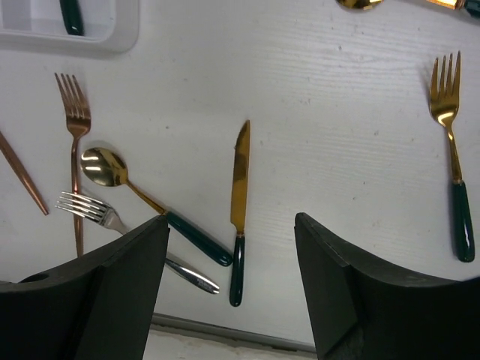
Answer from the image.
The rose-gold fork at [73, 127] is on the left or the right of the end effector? left
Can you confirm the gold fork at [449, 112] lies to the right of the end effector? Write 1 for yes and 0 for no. 1
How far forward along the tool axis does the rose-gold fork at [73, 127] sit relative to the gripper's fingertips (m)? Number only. 0.154
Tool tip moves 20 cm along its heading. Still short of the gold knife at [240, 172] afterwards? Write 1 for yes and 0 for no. 0
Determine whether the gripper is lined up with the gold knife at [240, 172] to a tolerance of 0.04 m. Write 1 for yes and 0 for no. 0
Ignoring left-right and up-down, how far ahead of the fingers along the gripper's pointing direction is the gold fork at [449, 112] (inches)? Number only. 5.1
